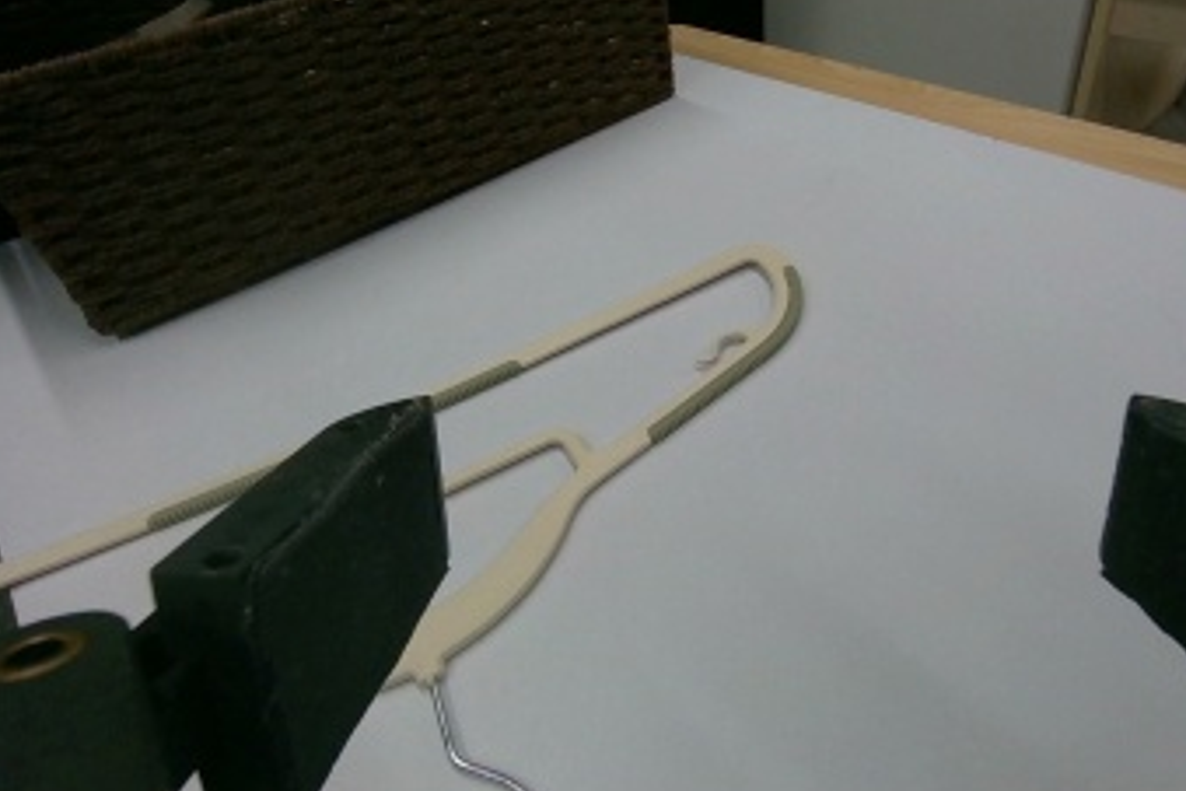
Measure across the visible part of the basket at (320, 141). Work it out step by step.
True size: about 36.6 cm
Edges: (15, 219), (669, 38)
Apparent size = sqrt((669 - 15)^2 + (219 - 38)^2) = 679 px
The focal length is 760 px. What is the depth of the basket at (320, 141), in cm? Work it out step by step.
Depth = focal length * true size / apparent size = 760 * 36.6 / 679 = 41.0 cm
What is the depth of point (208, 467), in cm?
30.2
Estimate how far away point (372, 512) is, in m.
0.077
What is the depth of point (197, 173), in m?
0.361
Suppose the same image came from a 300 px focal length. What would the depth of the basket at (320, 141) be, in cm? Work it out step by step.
Depth = focal length * true size / apparent size = 300 * 36.6 / 679 = 16.2 cm
